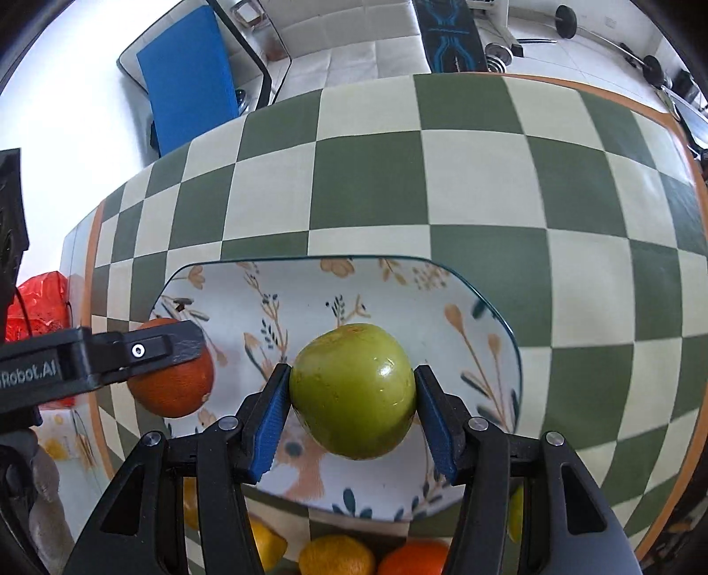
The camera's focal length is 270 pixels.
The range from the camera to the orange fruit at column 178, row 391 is 11.0 cm.
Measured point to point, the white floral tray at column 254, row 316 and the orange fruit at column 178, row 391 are 7.7 cm apart.
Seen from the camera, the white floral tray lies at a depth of 17.6 cm.
